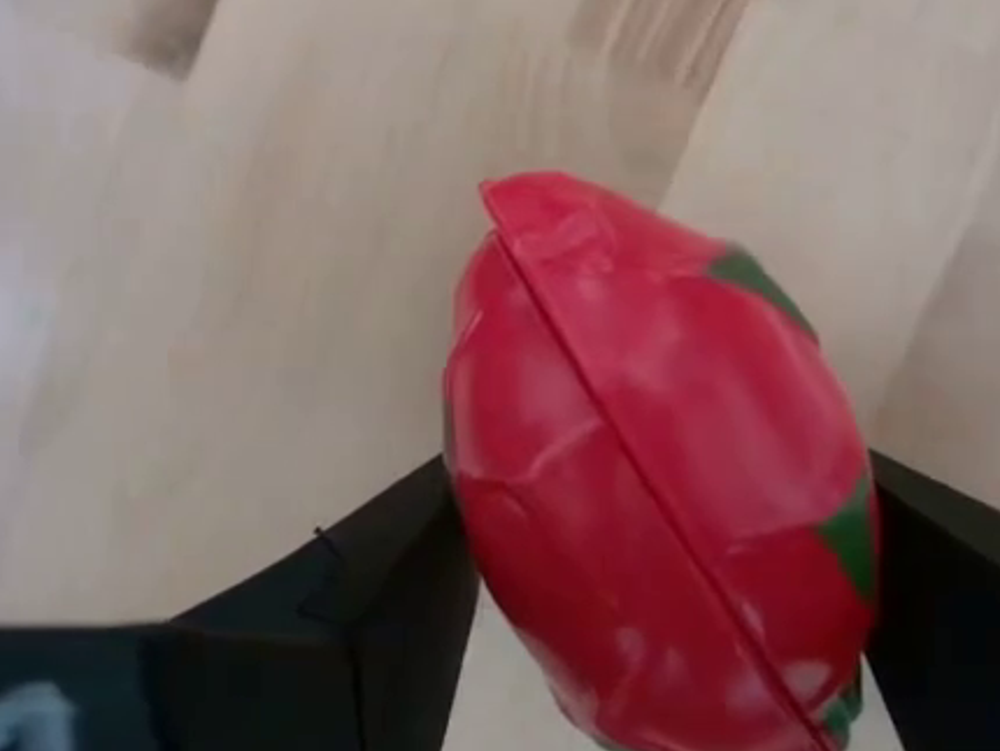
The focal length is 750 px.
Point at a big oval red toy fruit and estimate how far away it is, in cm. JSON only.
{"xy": [659, 491], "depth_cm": 7.0}
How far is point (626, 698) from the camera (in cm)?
7.6
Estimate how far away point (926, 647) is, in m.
0.078
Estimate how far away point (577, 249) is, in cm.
8.0
